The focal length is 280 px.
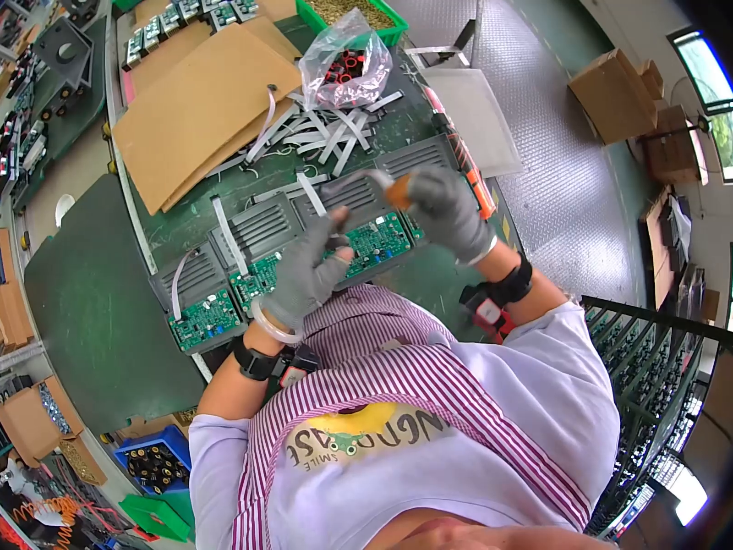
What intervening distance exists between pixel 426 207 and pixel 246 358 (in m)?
0.252

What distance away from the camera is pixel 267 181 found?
484 mm

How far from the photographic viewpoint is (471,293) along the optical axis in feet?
1.085

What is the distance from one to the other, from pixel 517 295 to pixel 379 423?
0.222 meters

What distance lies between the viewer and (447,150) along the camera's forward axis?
47.1 centimetres

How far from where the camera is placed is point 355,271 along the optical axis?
0.443 metres

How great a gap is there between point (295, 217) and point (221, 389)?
0.290 m

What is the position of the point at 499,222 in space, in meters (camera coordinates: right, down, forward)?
(0.732, -0.280, 1.397)

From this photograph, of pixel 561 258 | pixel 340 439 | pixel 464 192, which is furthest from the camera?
pixel 561 258

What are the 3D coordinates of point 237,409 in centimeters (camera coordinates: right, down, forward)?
(-14.5, 15.5, 27.2)

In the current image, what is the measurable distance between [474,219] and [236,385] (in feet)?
1.057

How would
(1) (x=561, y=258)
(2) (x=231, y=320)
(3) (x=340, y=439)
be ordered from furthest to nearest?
(1) (x=561, y=258)
(2) (x=231, y=320)
(3) (x=340, y=439)

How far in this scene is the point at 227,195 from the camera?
48.4 cm

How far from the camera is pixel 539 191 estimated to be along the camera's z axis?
143.8cm

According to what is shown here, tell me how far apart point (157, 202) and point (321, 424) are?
50.4 centimetres

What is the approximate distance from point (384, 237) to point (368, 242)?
0.028 m

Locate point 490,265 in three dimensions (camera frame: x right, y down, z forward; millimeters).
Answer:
(147, -11, 309)

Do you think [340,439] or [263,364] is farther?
[263,364]

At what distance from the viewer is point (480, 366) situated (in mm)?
234

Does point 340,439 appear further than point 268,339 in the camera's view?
No

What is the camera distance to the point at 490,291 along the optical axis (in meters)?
0.320

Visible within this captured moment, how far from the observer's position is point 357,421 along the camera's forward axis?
232 millimetres
